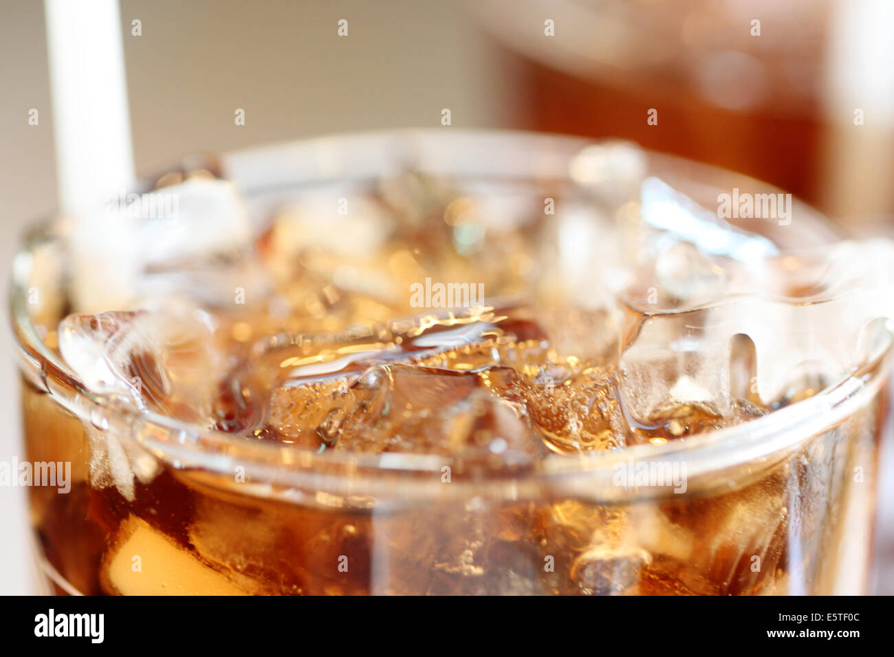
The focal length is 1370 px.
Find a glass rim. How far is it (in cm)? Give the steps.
Location: (403, 466)
Opposite edges: (21, 360), (854, 410)
Span in the image = √((854 − 21)² + (410 − 360)²) = 834 px
Physical span ≈ 7.4 cm
Distance = focal length × physical span / span in the image = 1370 × 7.4 / 834 = 12.2 cm
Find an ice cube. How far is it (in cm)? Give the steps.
Location: (410, 412)
Opposite edges: (270, 412), (522, 412)
Span in the image = 522 − 270 = 252 px
Physical span ≈ 2.5 cm
Distance = focal length × physical span / span in the image = 1370 × 2.5 / 252 = 13.6 cm
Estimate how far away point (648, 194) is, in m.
0.196
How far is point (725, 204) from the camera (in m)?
0.199
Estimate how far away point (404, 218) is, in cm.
20.0
